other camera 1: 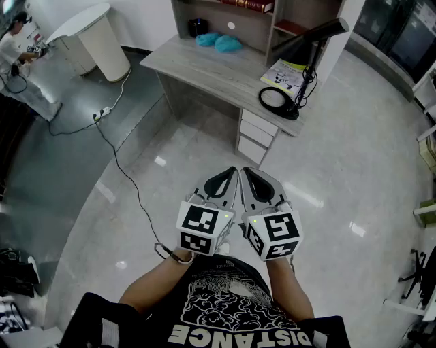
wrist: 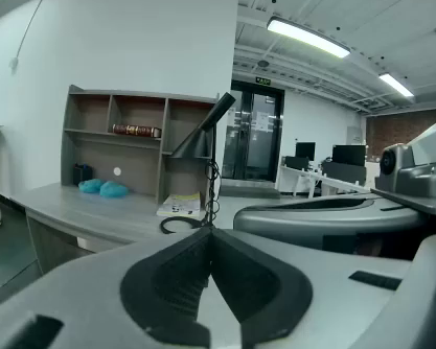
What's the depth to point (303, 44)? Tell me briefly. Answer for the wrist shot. Measured from the camera, point (303, 44) is 195.6cm away.
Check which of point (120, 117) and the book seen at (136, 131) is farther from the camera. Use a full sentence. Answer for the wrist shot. As for point (120, 117) and the book seen at (136, 131), the farther away is point (120, 117).
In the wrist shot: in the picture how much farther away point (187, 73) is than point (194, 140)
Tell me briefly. The difference in camera distance, point (187, 73) minus point (194, 140), is 28.7cm.
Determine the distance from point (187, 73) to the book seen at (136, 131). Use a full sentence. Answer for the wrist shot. The book seen at (136, 131) lies at a distance from point (187, 73) of about 48.0cm.
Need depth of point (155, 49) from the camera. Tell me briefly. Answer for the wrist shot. The photo places point (155, 49) at a depth of 75.8cm.
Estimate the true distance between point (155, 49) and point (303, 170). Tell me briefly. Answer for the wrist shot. The 3D distance between point (155, 49) and point (303, 170) comes to 306.9cm.
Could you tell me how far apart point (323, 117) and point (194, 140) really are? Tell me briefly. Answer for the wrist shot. Measured in 3D, the distance from point (323, 117) to point (194, 140) is 444.6cm.
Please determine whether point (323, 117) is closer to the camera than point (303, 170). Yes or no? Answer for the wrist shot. No
